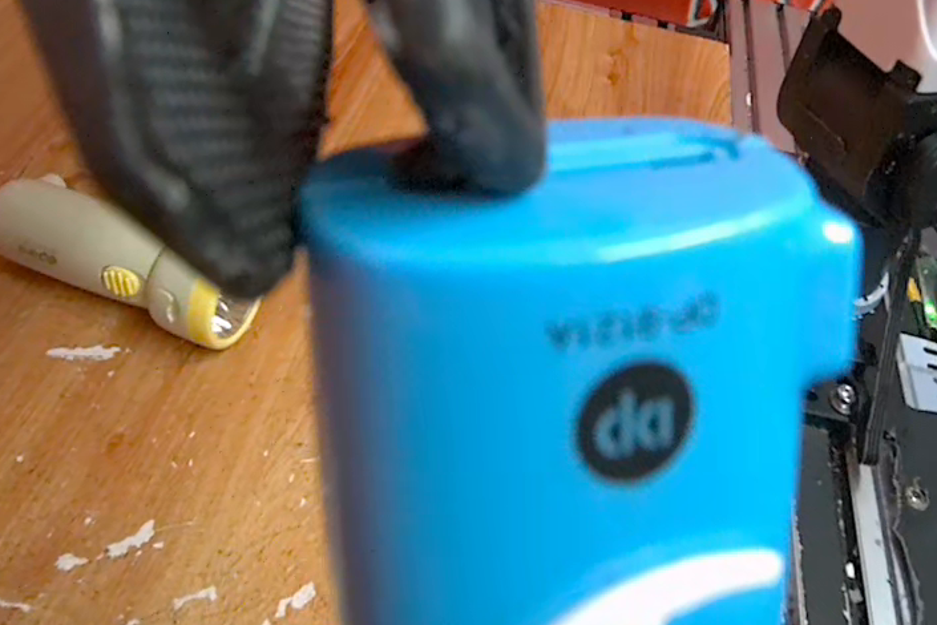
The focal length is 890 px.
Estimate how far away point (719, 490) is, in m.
0.058
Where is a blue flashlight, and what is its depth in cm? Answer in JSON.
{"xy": [577, 342], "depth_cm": 5.3}
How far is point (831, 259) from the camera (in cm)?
6.1
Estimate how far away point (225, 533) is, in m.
0.338
